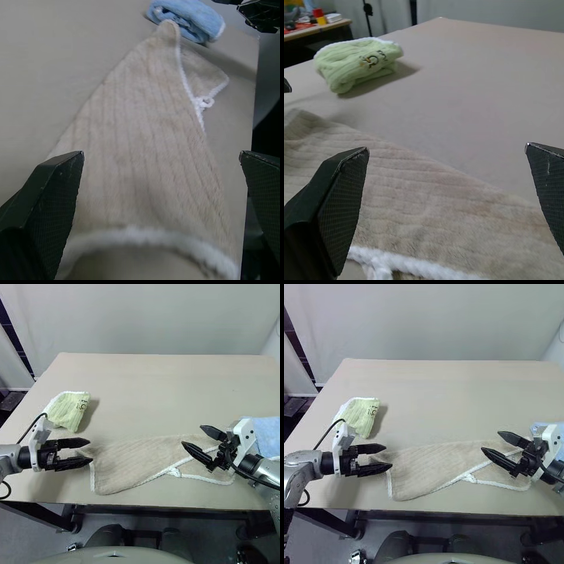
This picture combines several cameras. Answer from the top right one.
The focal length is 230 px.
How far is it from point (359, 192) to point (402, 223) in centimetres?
12.0

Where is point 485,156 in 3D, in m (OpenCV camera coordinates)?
(0.068, 0.018, 0.257)

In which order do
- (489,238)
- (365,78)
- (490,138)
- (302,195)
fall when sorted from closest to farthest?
(302,195)
(489,238)
(490,138)
(365,78)

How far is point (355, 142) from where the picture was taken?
0.300 metres

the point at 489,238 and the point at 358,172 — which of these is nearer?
the point at 358,172

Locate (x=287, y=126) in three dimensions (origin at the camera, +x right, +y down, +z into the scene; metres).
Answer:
(-0.199, -0.020, 0.340)

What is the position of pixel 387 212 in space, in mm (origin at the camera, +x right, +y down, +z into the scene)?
(-33, 66, 210)

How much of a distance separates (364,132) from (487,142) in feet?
0.540

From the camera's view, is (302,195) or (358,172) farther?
(358,172)

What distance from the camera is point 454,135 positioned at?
29.4 centimetres

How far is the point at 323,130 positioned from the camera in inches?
12.97

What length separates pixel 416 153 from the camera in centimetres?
27.0

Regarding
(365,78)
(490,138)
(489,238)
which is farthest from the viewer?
(365,78)

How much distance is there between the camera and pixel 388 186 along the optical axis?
0.769ft

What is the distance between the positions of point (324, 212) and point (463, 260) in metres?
0.140

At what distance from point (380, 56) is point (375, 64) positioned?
0.017 metres

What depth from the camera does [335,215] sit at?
2.69 inches

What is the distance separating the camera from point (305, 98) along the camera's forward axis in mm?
433

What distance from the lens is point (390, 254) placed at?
0.179 meters

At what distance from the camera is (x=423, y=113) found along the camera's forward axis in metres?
0.346

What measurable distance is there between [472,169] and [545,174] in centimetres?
15.8

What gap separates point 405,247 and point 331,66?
1.157 feet

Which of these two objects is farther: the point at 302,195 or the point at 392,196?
the point at 392,196
